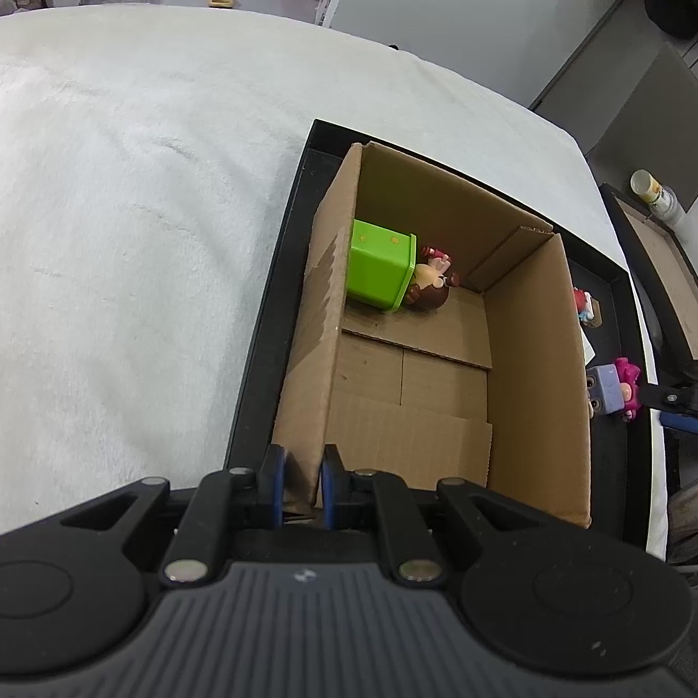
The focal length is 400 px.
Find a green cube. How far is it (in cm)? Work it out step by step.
Location: (380, 270)
Endpoints: (368, 303), (388, 229)
Span in pixels = √((388 - 368)² + (303 - 229)²) = 77 px
Real span ≈ 4.8 cm
Depth = focal length · real span / span in pixels = 400 · 4.8 / 77 = 24.9 cm
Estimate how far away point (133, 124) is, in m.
0.30
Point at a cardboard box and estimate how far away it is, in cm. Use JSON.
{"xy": [473, 389], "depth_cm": 27.2}
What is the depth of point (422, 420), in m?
0.25
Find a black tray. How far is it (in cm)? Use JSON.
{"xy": [619, 446], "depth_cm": 31.8}
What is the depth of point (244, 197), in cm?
29.2
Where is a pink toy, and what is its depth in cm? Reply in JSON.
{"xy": [628, 371], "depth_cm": 31.4}
